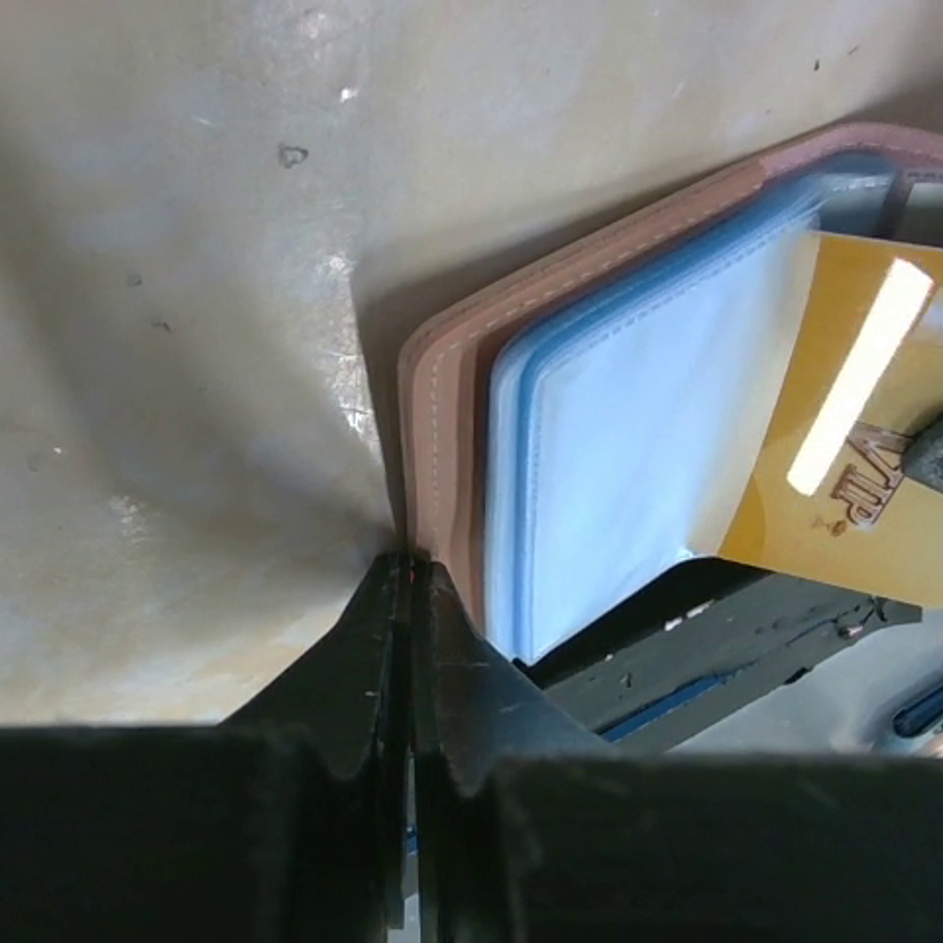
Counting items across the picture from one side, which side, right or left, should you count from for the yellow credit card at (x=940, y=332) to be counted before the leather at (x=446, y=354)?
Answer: right
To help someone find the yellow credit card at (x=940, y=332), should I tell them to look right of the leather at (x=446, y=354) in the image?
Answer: yes
